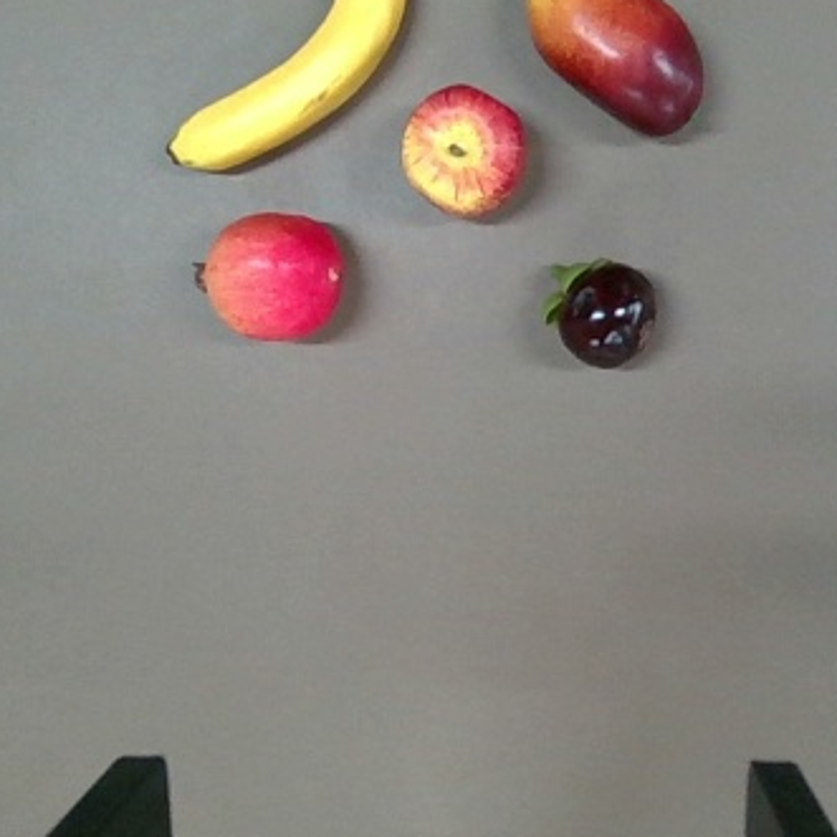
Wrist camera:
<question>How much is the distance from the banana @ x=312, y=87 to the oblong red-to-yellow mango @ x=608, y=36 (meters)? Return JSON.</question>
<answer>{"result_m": 0.172}</answer>
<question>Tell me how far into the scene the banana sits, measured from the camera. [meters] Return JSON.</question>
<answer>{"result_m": 0.565}</answer>
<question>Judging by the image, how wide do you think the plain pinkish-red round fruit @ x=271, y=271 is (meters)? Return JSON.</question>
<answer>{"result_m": 0.083}</answer>
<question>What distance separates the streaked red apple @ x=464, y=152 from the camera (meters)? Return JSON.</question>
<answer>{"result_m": 0.542}</answer>
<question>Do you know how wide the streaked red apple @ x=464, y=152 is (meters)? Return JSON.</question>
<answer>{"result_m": 0.068}</answer>
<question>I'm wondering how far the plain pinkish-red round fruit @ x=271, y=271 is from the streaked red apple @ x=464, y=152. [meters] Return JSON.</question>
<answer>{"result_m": 0.128}</answer>
